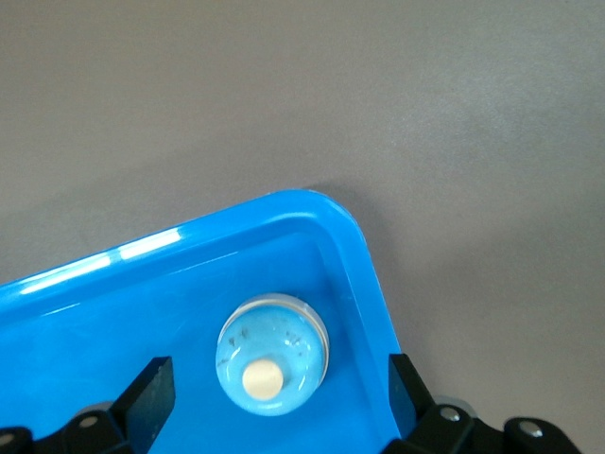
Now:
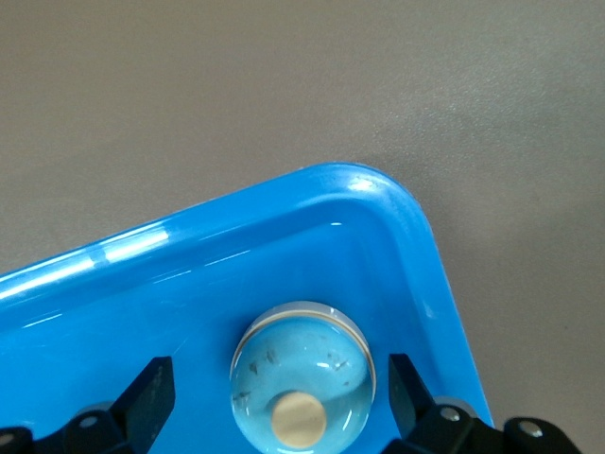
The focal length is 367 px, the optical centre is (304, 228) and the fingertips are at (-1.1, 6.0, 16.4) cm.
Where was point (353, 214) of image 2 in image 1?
[310, 228]
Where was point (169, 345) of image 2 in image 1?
[172, 326]
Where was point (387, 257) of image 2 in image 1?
[336, 261]
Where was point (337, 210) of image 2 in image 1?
[298, 225]
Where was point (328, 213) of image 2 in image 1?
[293, 226]
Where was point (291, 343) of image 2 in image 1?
[260, 324]
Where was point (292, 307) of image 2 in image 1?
[264, 298]
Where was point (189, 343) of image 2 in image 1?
[187, 325]
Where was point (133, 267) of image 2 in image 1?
[143, 265]
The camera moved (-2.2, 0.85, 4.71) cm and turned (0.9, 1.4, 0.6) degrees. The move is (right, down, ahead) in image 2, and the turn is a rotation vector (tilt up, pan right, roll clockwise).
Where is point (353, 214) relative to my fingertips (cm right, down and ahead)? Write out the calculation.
In image 1: (310, 228)
Lens distortion: small
With the camera's turn undone = (310, 228) rotated by (-0.9, -1.4, -0.6) degrees = (301, 234)
Parallax in x = 301 - 353 = -52 px
Pixels from centre = 301 - 304 = -3 px
Depth = (focal length * move right - pixels from centre * move ahead) / parallax = (367 * (-2.2) - (-3) * 4.71) / (-52) = (-807.4 - (-14.13)) / (-52) = -793.27 / (-52) = 15.3 cm
Right of the camera = (x - centre x) * depth / focal length = (353 - 304) * 15.3 / 367 = 2.0 cm
Down from the camera = (y - centre y) * depth / focal length = (214 - 228) * 15.3 / 367 = -0.6 cm
Offset = (right, down, depth) - fingertips = (2.0, -0.6, 15.3) - (-1.1, 6.0, 16.4) = (3.1, -6.6, -1.1) cm
Between the fingers? no
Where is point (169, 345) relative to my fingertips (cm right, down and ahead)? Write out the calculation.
In image 1: (172, 326)
Lens distortion: small, but there's too little parallax to triangulate reliably
Estimated depth ≈ 17.6 cm
Right of the camera = (x - centre x) * depth / focal length = (169 - 304) * 17.6 / 367 = -6.5 cm
Down from the camera = (y - centre y) * depth / focal length = (345 - 228) * 17.6 / 367 = 5.6 cm
Offset = (right, down, depth) - fingertips = (-6.5, 5.6, 17.6) - (-1.1, 6.0, 16.4) = (-5.4, -0.4, 1.2) cm
Between the fingers? no
